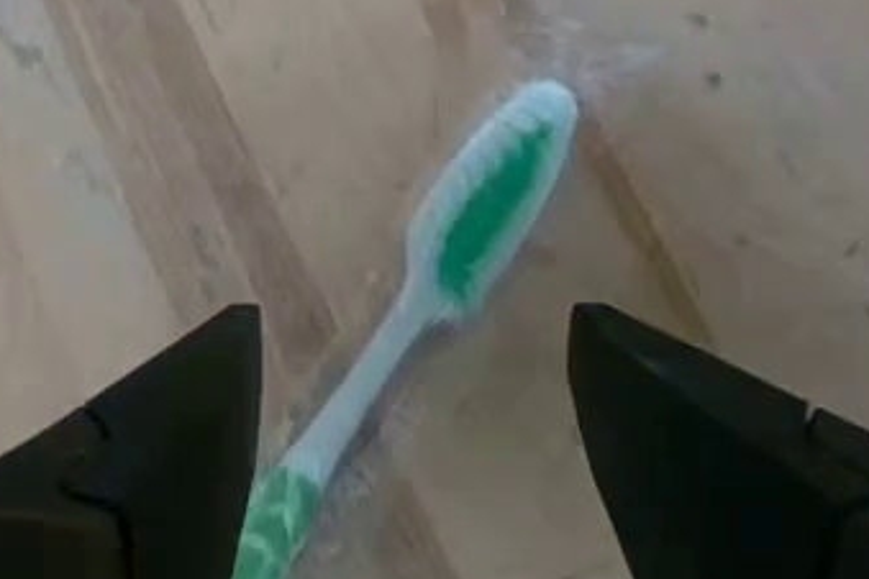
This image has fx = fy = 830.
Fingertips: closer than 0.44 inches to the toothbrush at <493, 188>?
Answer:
No.
